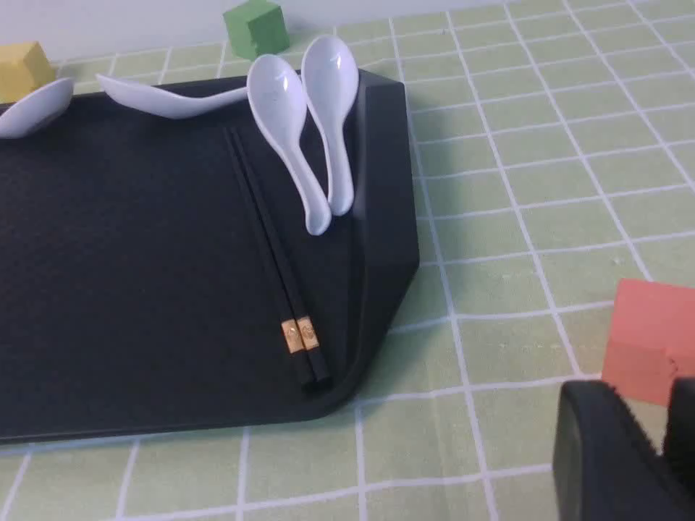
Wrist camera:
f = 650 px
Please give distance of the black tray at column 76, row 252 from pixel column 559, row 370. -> About 26.4cm.
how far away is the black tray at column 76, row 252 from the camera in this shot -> Around 37.0cm.
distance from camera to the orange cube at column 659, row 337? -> Roughly 24.4cm from the viewpoint.
